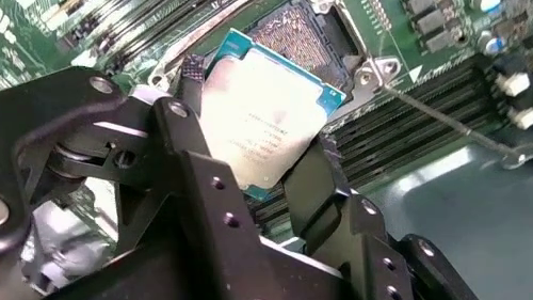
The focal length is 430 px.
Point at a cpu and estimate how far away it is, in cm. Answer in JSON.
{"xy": [270, 113], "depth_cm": 14.0}
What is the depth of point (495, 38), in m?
0.181
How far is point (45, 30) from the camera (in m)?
0.191
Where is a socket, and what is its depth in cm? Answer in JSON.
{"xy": [302, 30], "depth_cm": 18.5}
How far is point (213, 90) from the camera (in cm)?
13.6
